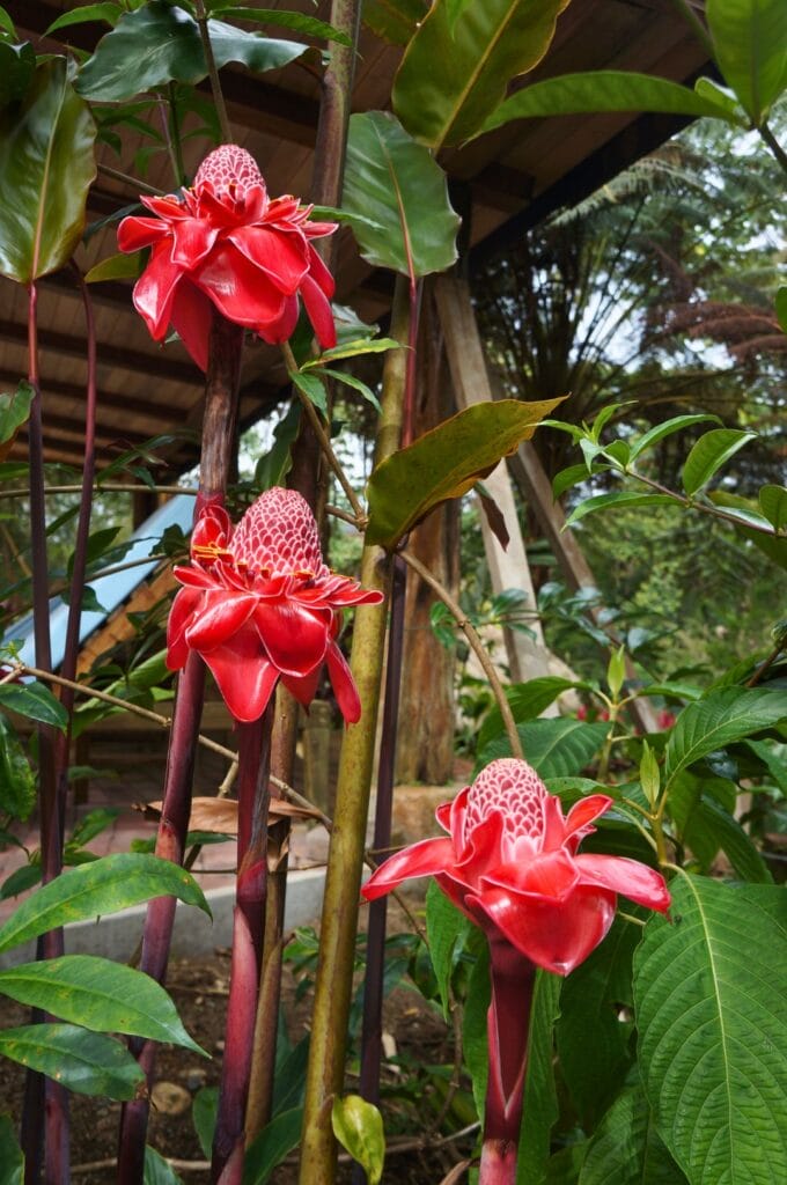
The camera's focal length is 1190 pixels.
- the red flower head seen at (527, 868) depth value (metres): 0.571
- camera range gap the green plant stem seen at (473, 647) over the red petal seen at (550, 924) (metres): 0.240
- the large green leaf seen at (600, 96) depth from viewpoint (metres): 1.025
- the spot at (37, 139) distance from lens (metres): 0.897
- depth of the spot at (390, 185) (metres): 1.132
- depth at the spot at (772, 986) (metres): 0.794
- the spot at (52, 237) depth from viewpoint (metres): 0.874
